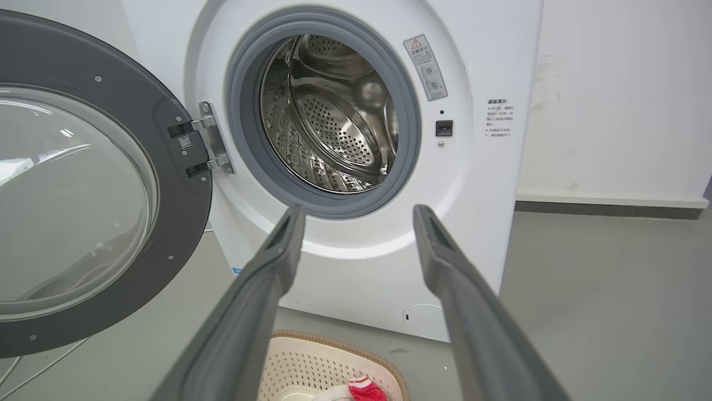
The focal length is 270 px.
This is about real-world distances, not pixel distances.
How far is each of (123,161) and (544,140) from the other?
1.055 metres

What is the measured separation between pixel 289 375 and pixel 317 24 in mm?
619

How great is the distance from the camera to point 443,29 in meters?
0.318

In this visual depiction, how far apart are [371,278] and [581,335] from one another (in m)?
0.483

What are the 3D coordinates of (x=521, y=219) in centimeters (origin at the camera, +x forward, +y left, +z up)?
(95.5, -58.7, -7.1)

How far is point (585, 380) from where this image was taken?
1.657 ft

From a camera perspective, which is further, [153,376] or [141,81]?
[153,376]

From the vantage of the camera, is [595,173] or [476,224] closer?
[476,224]

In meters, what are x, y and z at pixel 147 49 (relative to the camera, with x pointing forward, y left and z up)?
(0.455, 0.349, 0.253)

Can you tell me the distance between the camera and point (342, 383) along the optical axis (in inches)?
19.90

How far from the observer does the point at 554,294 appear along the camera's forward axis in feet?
2.235

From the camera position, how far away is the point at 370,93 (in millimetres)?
773

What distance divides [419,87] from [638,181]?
36.28 inches

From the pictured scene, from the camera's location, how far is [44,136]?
0.339 meters

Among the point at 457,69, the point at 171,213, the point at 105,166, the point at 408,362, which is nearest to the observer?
the point at 457,69

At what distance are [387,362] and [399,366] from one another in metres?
0.176

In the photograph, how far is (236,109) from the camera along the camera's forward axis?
0.485 m

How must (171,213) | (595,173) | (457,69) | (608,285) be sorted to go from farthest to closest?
(595,173), (608,285), (171,213), (457,69)

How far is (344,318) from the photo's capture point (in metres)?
0.658

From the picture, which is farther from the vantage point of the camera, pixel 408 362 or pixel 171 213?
pixel 408 362

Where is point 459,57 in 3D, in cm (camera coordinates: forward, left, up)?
(32.1, -12.4, 16.6)

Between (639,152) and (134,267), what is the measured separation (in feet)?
4.220

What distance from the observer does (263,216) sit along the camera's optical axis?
0.590 meters
